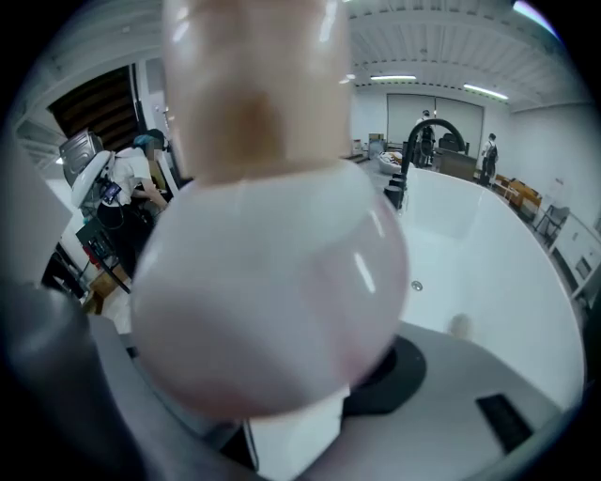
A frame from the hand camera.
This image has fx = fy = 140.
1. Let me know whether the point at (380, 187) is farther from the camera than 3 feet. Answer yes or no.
Yes.
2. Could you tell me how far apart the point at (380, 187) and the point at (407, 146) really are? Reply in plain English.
Straight line: 6.6 feet.
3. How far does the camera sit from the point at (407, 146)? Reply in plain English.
Maybe 1.4 feet.
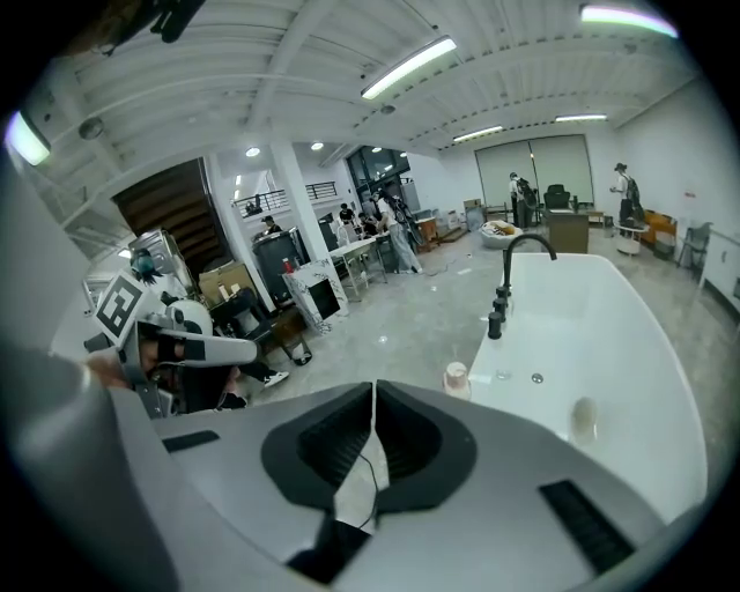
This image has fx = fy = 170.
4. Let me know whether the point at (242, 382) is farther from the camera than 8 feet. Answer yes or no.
No.
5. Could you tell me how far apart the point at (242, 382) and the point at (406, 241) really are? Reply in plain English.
Straight line: 10.1 feet.
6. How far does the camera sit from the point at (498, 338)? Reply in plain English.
Maybe 1.7 feet.
